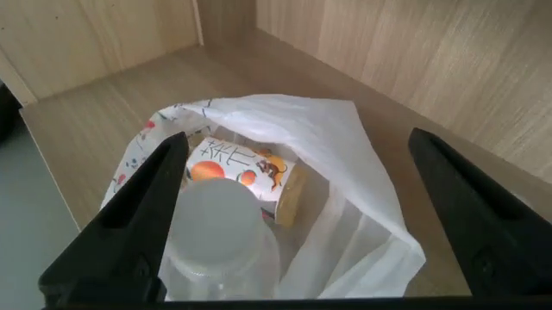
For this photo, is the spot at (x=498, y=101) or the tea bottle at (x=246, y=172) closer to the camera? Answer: the tea bottle at (x=246, y=172)
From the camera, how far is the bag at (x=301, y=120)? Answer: 25.3cm
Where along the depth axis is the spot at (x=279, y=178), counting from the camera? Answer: 27.6cm
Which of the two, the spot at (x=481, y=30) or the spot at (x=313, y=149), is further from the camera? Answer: the spot at (x=481, y=30)
